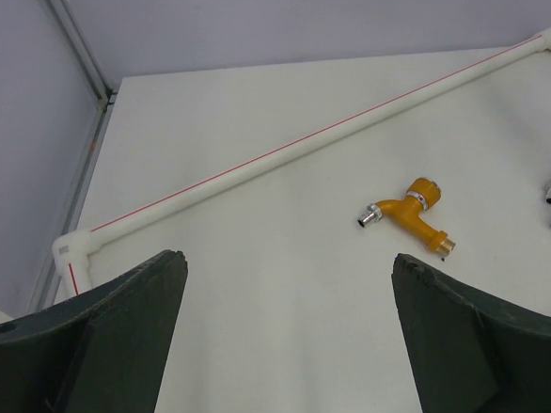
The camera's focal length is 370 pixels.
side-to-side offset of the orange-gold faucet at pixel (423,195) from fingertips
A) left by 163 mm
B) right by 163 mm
B) right by 163 mm
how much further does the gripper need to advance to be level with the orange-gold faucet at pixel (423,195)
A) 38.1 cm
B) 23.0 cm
B) 23.0 cm
